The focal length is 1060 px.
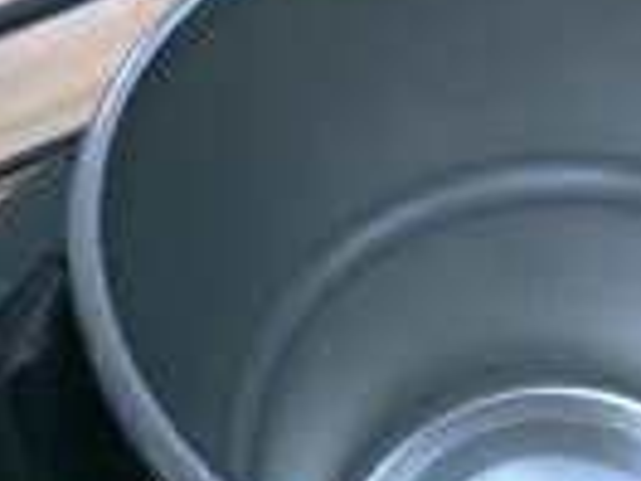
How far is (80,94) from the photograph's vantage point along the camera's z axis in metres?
0.279

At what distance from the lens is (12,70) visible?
0.284m

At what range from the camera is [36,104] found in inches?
10.96

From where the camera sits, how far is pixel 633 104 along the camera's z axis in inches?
4.12

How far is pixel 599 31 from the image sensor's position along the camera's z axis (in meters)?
0.101

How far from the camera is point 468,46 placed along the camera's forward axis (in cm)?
10.1

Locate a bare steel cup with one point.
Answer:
[609, 347]
